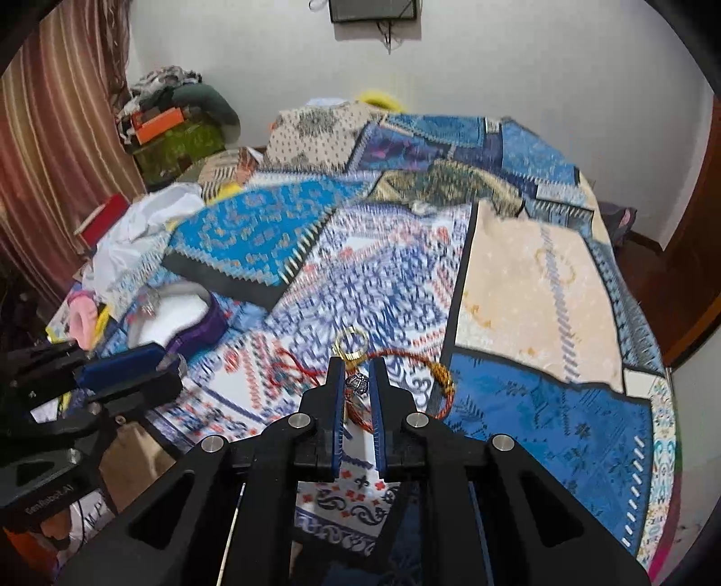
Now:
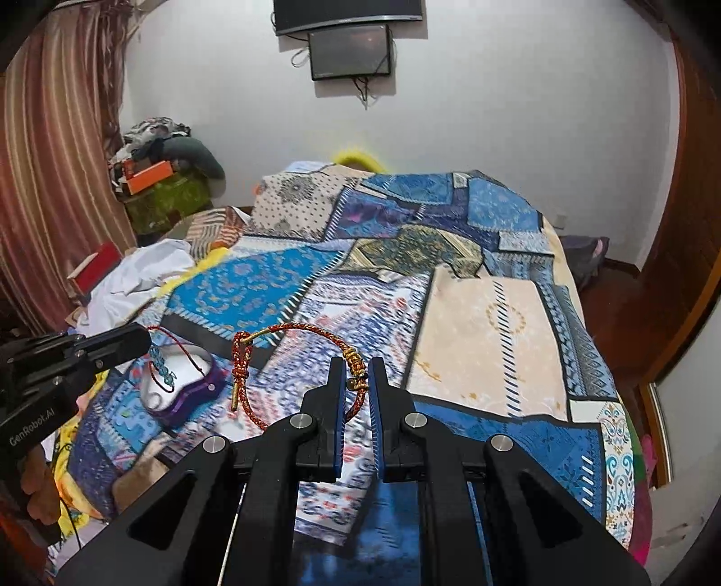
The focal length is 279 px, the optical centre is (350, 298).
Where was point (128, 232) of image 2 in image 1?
[138, 182]
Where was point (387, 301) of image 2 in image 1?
[426, 231]
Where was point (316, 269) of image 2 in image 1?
[338, 200]
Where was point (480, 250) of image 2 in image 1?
[518, 193]
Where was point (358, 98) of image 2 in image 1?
[381, 42]
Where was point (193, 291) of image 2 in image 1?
[197, 225]
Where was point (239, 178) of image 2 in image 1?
[255, 122]
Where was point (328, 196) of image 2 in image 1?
[350, 131]
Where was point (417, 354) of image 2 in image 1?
[465, 295]
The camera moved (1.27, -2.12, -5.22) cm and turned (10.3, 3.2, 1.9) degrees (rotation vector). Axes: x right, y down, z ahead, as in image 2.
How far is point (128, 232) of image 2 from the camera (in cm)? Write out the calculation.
Same point in image 1: (138, 182)
Lens distortion: too large to triangulate
Depth ≈ 136.8 cm
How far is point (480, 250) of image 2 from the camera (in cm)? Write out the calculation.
Same point in image 1: (518, 193)
Lens distortion: too large to triangulate
Depth ≈ 48.2 cm
